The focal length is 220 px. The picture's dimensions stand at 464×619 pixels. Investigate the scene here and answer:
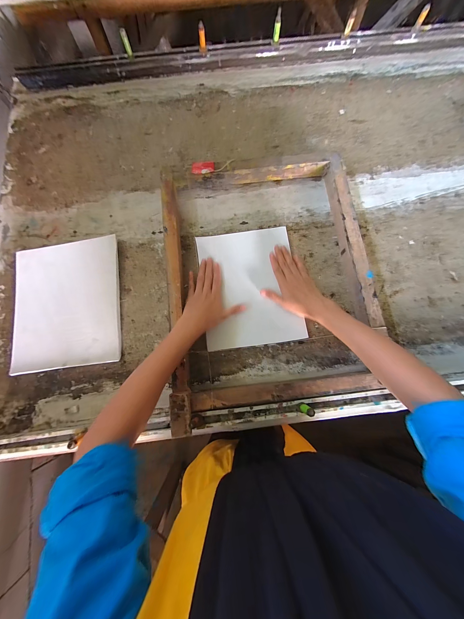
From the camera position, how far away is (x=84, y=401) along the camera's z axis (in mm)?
421

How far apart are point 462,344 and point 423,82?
2.277ft

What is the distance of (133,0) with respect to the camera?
71.9 centimetres

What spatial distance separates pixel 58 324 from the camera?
434 mm

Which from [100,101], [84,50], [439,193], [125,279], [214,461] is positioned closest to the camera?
[214,461]

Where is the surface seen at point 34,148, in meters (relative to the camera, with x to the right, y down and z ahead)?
(-0.499, -0.407, 0.551)

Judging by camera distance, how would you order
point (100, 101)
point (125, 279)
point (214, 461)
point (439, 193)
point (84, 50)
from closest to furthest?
point (214, 461) → point (125, 279) → point (439, 193) → point (100, 101) → point (84, 50)

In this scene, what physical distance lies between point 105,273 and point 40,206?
0.258m

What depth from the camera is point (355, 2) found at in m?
0.772

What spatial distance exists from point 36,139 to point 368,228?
850 mm

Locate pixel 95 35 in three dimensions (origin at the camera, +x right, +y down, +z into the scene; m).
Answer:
(-0.499, -0.997, 0.799)

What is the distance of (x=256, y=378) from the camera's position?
43.6 cm

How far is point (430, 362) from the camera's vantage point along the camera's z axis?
1.455 ft

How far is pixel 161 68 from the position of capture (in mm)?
589

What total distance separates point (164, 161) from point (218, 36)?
0.726m

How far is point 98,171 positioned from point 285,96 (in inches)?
20.64

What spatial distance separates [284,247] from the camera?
18.57 inches

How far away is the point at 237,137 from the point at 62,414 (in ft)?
2.422

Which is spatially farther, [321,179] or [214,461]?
[321,179]

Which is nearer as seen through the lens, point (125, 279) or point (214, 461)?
point (214, 461)

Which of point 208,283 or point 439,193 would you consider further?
point 439,193

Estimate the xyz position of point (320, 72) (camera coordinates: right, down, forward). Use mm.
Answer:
(241, -642, 596)

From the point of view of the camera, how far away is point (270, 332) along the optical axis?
1.442 ft
